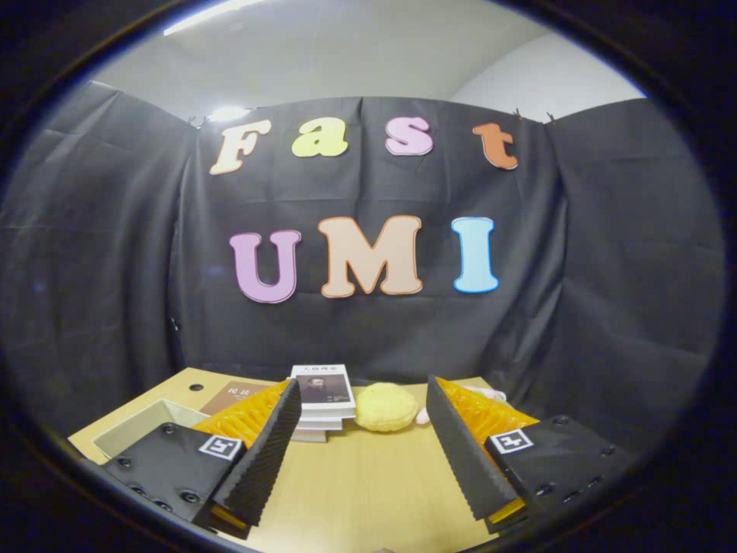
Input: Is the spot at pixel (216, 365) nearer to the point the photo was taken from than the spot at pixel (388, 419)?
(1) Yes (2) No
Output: (2) No
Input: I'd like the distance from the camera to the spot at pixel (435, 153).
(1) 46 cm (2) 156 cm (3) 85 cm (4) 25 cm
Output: (3) 85 cm
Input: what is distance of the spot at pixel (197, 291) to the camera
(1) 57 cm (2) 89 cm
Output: (2) 89 cm
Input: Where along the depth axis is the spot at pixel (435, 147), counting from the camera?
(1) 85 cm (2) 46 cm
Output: (1) 85 cm
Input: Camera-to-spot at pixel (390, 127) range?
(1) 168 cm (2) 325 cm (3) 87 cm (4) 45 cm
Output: (3) 87 cm
